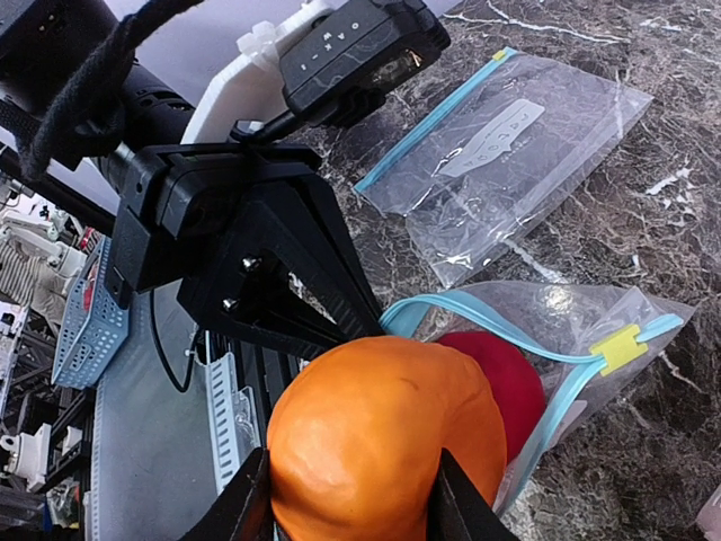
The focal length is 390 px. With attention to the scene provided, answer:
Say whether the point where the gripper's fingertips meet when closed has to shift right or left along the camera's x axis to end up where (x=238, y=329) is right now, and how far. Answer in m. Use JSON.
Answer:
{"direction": "left", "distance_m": 0.044}

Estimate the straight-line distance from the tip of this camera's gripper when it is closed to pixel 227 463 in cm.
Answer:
28.0

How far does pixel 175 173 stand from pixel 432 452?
10.2 centimetres

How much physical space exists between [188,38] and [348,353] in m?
0.543

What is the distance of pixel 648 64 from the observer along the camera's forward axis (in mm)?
230

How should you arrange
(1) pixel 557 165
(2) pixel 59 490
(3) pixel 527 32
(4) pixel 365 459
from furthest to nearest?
(2) pixel 59 490 → (3) pixel 527 32 → (1) pixel 557 165 → (4) pixel 365 459

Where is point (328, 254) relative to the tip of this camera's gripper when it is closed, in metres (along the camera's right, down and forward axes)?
(-0.008, -0.058, 0.038)

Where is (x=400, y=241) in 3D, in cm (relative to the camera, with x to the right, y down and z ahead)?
(4.2, -2.4, 31.7)

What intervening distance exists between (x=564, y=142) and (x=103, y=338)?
2.299ft

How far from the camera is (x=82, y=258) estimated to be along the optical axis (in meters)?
1.048

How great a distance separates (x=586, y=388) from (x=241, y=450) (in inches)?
11.10

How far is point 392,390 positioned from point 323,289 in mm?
57

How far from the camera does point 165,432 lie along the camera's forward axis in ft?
1.313

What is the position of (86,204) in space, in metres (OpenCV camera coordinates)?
(-0.462, -0.117, 0.562)

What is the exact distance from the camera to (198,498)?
0.317 m

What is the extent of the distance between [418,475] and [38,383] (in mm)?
3607

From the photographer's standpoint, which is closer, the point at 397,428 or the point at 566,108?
the point at 397,428

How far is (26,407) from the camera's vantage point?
1.704m

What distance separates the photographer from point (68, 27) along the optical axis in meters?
0.090

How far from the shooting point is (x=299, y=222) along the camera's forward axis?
0.420 ft

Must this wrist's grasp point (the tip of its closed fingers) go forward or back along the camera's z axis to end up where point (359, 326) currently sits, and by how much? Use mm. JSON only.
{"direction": "forward", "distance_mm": 39}

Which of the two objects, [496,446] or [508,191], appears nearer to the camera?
[496,446]

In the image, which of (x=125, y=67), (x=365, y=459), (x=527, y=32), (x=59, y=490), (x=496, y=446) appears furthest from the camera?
(x=59, y=490)

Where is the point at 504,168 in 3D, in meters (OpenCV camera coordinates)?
(0.121, -0.081, 0.281)

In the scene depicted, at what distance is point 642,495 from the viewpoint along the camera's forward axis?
0.134 meters

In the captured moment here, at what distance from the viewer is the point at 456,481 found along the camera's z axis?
7.4 cm

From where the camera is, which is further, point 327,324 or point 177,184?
point 327,324
